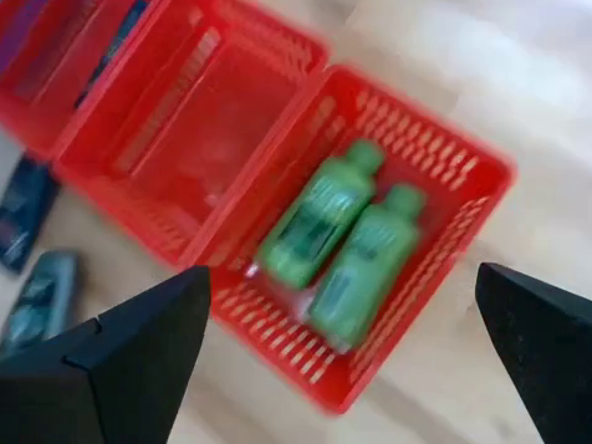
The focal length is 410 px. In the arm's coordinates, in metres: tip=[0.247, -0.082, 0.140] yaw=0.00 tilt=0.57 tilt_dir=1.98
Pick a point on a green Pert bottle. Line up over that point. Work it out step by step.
Green Pert bottle: pixel (357, 282)
Spot straight below the gripper: (389, 286)
Error right in the image: about -0.017 m
Error up in the image: about 0.002 m
Image right, in the arm's axes = (cos(yaw), sin(yaw)) = (cos(0.00), sin(0.00)) = (1.000, 0.000)
Image up, in the arm's axes = (-sin(yaw), cos(yaw)) = (0.000, 1.000)
Move = error right * image right + error up * image up = -0.017 * (1.000, 0.000) + 0.002 * (0.000, 1.000) = (-0.017, 0.002) m
New position = tip + move = (0.247, -0.082) + (-0.017, 0.002) = (0.230, -0.080) m
Distance to move = sqrt((-0.017)^2 + 0.002^2) = 0.017 m
Lined up to begin with (within 0.02 m)? 0.017 < 0.02, so yes
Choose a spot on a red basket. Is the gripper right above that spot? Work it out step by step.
Red basket: pixel (39, 45)
Spot straight below the gripper: (389, 286)
Error right in the image: about -0.257 m
Error up in the image: about 0.181 m
Image right, in the arm's axes = (cos(yaw), sin(yaw)) = (cos(0.00), sin(0.00)) = (1.000, 0.000)
Image up, in the arm's axes = (-sin(yaw), cos(yaw)) = (0.000, 1.000)
Move = error right * image right + error up * image up = -0.257 * (1.000, 0.000) + 0.181 * (0.000, 1.000) = (-0.257, 0.181) m
New position = tip + move = (0.247, -0.082) + (-0.257, 0.181) = (-0.010, 0.099) m
Distance to move = sqrt((-0.257)^2 + 0.181^2) = 0.314 m
Lined up (within 0.02 m)? 0.314 >= 0.02, so no
